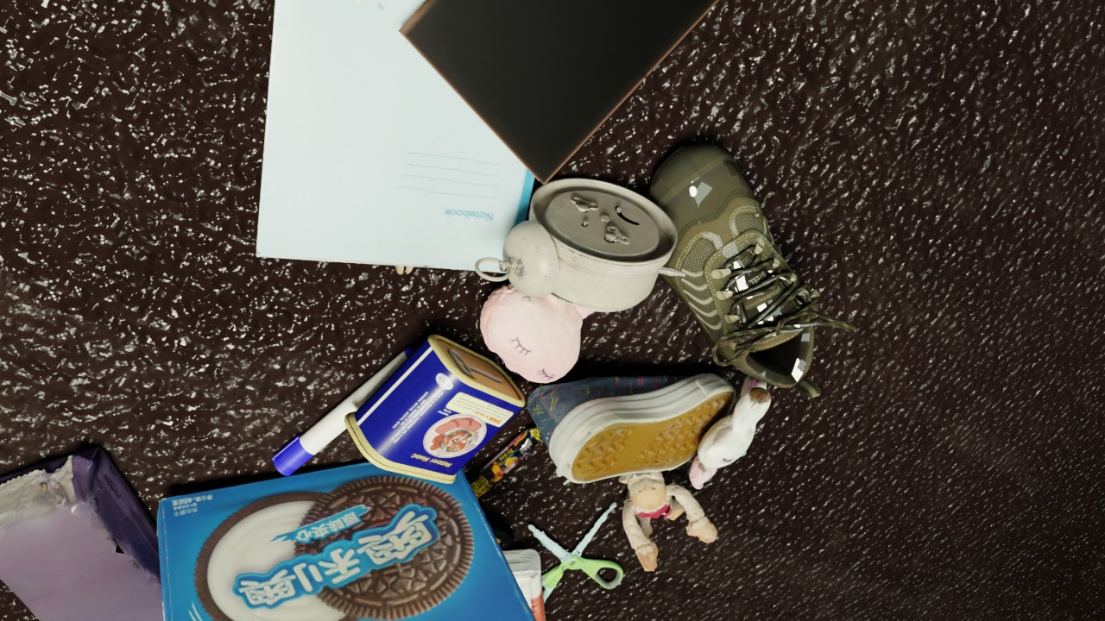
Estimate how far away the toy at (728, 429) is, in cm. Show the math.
Endpoints: (767, 384), (692, 486)
True size: about 11.4 cm
Size in pixels = sqrt((767 - 692)^2 + (486 - 384)^2) = 127 px
Focal length: about 790 px
Depth = focal length * true size / size in pixels = 790 * 11.4 / 127 = 70.9 cm
